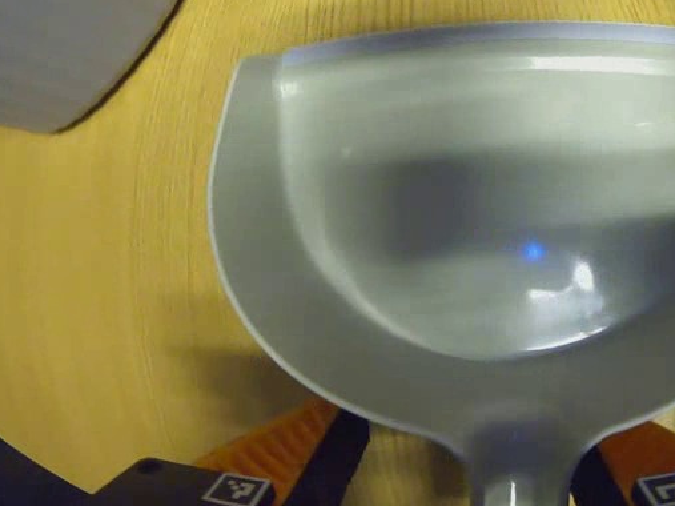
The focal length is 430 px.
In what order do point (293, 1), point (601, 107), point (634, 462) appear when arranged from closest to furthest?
point (634, 462) < point (601, 107) < point (293, 1)

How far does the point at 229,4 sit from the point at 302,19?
4.9cm

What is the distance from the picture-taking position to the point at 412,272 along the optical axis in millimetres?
139

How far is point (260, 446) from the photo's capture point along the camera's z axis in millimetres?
110

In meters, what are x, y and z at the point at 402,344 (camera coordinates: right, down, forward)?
(0.021, 0.034, 0.136)

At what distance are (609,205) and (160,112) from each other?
0.197 metres

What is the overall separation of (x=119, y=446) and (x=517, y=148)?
0.895ft

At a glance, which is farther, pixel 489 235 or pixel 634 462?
pixel 489 235

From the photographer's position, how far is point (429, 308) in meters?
0.137

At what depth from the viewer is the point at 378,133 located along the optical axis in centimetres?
14.0

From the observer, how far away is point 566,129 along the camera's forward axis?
118mm

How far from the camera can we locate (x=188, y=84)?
178mm

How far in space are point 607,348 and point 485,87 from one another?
10.5 centimetres

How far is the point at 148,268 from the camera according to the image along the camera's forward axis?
0.613ft

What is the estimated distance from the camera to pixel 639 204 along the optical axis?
111 mm

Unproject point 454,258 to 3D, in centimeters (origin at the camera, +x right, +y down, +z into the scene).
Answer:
(3.8, 0.2, 13.4)

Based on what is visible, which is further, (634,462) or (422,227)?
(422,227)

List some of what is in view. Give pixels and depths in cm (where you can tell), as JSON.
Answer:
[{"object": "dustpan", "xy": [506, 200], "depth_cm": 12.8}, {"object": "wooden desktop", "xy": [79, 293]}]
